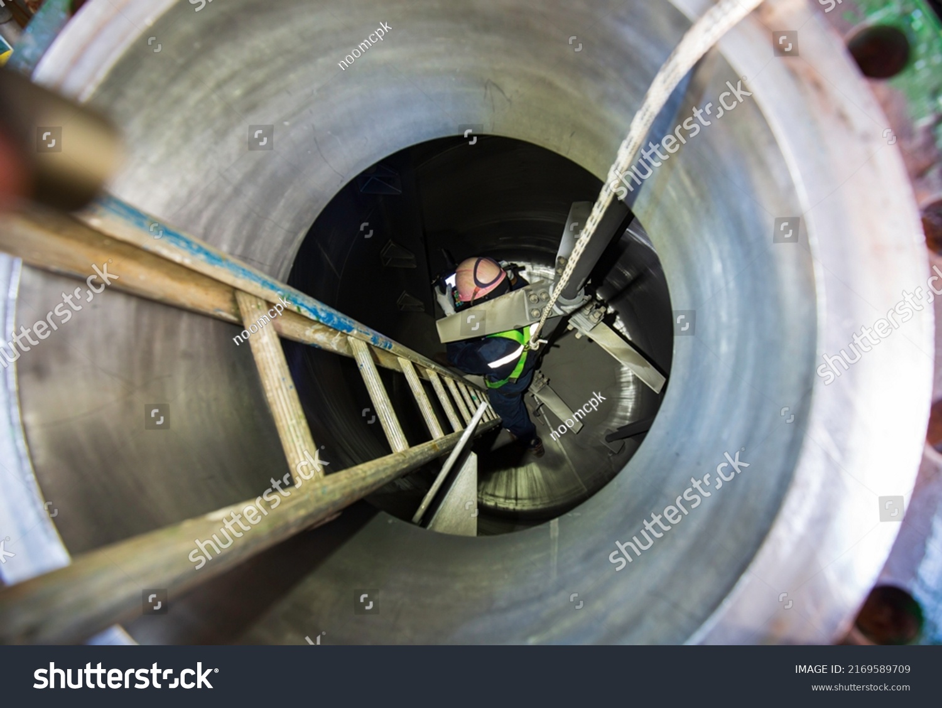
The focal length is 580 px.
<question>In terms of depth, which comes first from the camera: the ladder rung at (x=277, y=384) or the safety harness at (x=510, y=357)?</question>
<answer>The ladder rung.</answer>
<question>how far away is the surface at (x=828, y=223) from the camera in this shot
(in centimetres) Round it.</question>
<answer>Roughly 97 cm.</answer>
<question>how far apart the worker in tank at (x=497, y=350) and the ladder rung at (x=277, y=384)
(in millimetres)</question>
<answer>Roughly 1364 mm.</answer>
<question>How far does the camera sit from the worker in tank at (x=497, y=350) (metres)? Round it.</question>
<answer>Roughly 2.40 m.</answer>
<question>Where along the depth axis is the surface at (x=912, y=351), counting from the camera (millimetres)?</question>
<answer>Roughly 954 mm.</answer>
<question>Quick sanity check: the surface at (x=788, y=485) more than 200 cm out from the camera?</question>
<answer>Nope.</answer>
